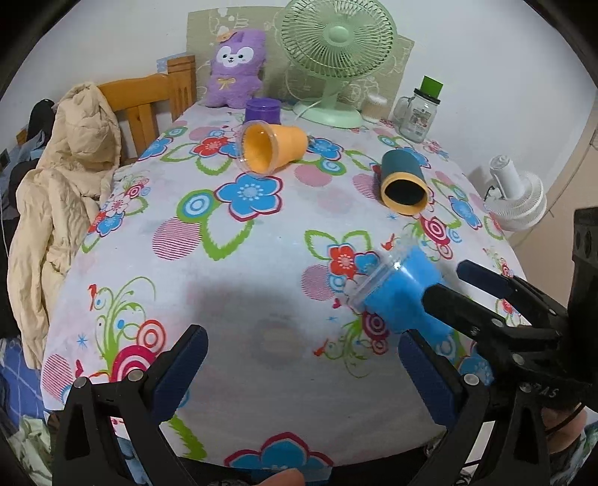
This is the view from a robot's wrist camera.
Q1. Let me know the depth of the orange cup at (x=275, y=148). Reply in plain English.
A1. Maybe 25.4 centimeters.

Q2. Let me know the depth of the purple plush toy at (x=234, y=67). Reply in plain English.
A2. Maybe 36.5 centimeters.

Q3. Let me know the depth of the blue cup at (x=404, y=295). Reply in plain English.
A3. Maybe 15.9 centimeters.

Q4. Let me know the depth of the purple cup at (x=264, y=110). Reply in plain English.
A4. Maybe 27.2 centimeters.

